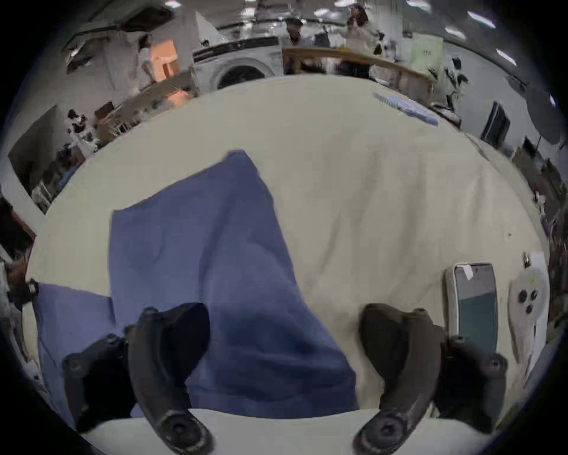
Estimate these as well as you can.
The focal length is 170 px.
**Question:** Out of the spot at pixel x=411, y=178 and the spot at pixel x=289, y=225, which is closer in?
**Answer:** The spot at pixel x=289, y=225.

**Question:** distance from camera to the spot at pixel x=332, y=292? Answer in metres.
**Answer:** Approximately 0.093 m.

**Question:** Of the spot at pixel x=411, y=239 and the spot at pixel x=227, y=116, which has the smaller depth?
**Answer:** The spot at pixel x=411, y=239.

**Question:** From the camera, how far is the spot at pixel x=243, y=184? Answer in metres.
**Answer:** Approximately 0.140 m.

